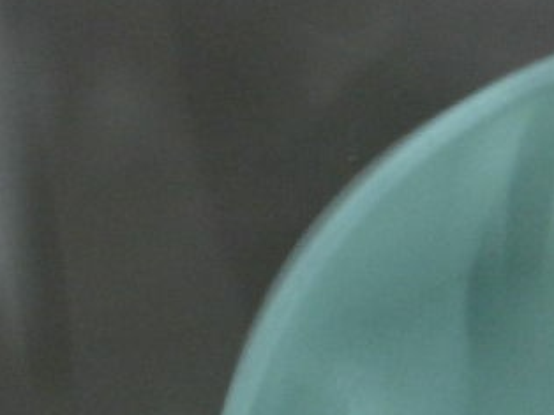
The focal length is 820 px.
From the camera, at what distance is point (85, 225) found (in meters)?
0.153

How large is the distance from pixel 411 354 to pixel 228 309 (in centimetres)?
3.7

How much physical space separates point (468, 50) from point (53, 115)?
79 millimetres

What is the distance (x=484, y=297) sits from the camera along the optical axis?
16.0cm

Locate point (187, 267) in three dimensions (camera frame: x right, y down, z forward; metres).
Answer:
(-0.017, 0.012, 0.157)

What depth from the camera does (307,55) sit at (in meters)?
0.155

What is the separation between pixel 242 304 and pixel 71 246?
35mm

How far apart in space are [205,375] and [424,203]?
0.177ft

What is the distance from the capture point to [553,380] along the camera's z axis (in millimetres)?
165

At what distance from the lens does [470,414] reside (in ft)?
0.536

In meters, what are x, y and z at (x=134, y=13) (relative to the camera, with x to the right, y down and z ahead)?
(-0.026, -0.035, 0.149)

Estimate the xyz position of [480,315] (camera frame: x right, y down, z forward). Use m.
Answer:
(0.040, 0.021, 0.160)

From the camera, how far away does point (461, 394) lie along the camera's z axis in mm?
162

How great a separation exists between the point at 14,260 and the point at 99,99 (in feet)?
0.111

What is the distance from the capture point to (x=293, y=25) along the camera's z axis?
0.154 m

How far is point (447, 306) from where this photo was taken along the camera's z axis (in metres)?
0.159

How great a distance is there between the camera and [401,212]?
15.2cm
